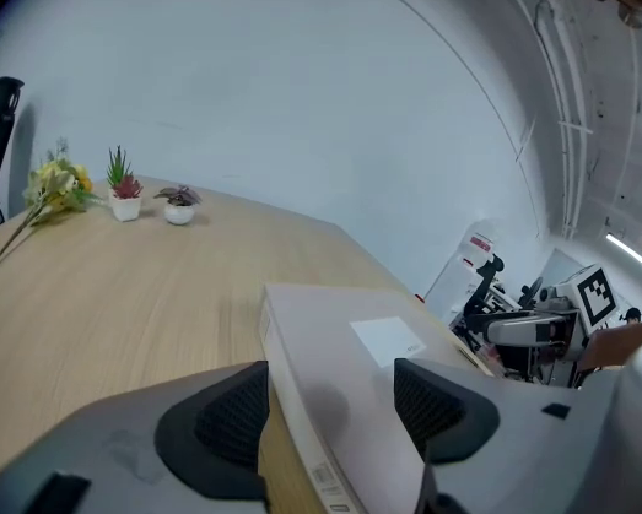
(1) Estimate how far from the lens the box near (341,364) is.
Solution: 4.9 inches.
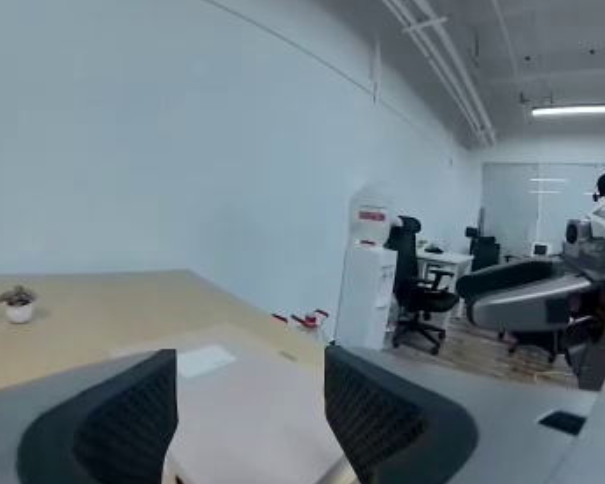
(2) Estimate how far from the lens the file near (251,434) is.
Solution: 9.2 inches.
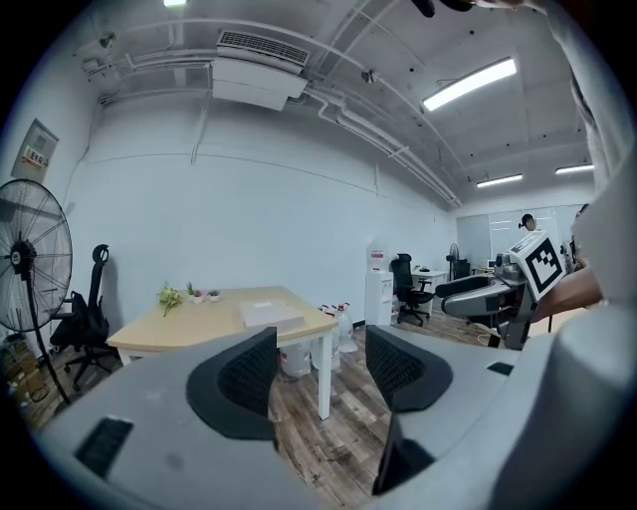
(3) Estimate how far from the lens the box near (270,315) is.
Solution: 23.1 inches.
